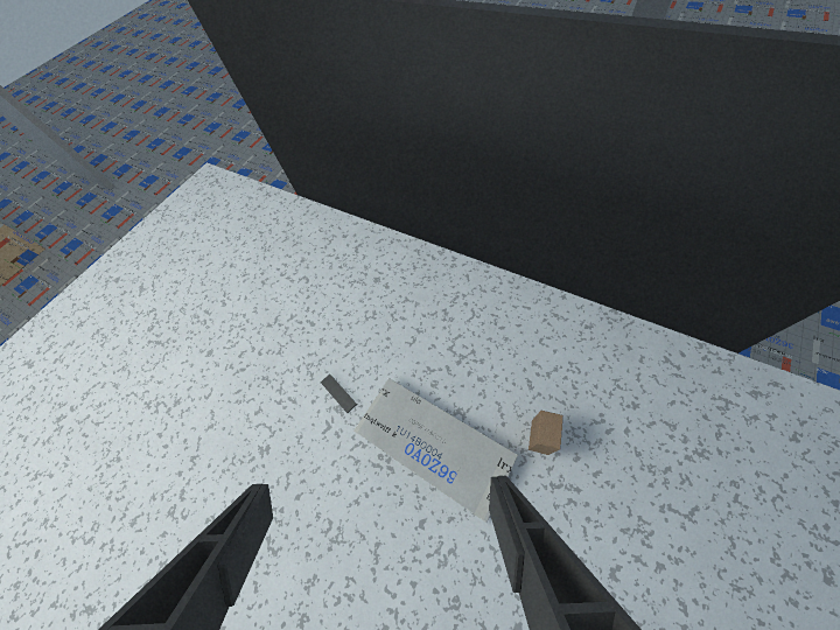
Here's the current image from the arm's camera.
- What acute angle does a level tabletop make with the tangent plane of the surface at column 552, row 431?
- 0°
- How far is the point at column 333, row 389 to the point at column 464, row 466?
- 9.0 inches
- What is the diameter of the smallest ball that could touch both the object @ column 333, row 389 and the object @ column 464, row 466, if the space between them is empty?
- 1.1 inches
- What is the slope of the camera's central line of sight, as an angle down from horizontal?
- 61°
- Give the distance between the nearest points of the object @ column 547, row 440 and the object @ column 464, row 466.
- 0.8 inches
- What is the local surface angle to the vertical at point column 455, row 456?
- 90°
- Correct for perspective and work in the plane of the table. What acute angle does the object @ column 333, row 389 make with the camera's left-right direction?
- 45°
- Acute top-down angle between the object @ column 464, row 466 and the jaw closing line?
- 34°
